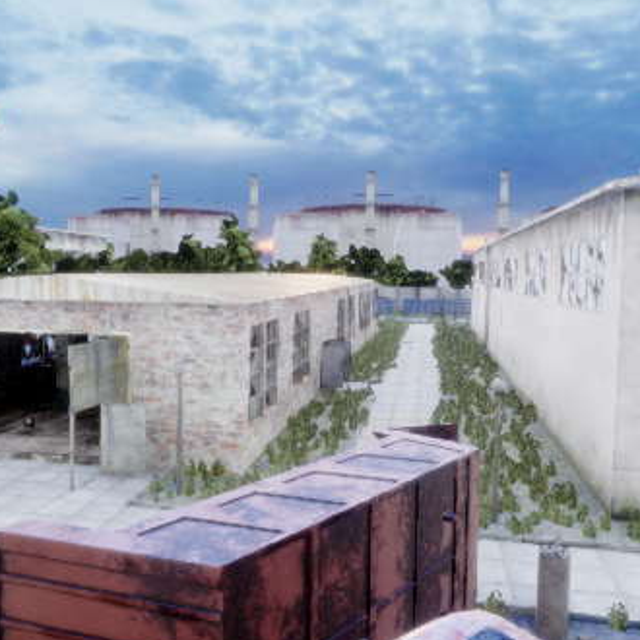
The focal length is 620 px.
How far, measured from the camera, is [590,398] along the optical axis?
17494 mm

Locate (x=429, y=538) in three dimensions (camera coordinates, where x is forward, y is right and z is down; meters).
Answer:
(9.11, 1.57, 3.17)

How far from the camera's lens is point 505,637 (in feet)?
15.7

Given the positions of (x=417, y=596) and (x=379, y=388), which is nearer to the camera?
(x=417, y=596)

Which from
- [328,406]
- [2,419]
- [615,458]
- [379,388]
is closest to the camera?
[615,458]

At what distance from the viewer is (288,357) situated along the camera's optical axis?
2392 cm

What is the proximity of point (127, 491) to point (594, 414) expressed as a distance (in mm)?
12786

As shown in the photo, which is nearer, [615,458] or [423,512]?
[423,512]

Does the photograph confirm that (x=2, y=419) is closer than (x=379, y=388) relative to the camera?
Yes

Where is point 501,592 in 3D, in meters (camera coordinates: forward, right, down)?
(11.83, 3.38, 5.11)

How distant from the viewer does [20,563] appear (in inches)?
259

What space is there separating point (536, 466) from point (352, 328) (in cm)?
2538

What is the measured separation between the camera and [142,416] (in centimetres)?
1748

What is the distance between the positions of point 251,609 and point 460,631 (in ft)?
7.96

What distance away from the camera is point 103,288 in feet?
59.9

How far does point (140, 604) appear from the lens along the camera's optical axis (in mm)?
6179

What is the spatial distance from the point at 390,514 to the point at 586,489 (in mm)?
11511

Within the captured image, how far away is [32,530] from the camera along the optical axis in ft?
21.7

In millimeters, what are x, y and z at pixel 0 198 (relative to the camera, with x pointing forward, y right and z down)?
(32791, -17238, -6510)

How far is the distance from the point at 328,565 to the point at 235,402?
11.1 m

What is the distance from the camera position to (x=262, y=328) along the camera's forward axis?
2033 centimetres

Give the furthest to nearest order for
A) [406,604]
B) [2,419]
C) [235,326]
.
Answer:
1. [2,419]
2. [235,326]
3. [406,604]

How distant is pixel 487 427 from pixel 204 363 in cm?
1199
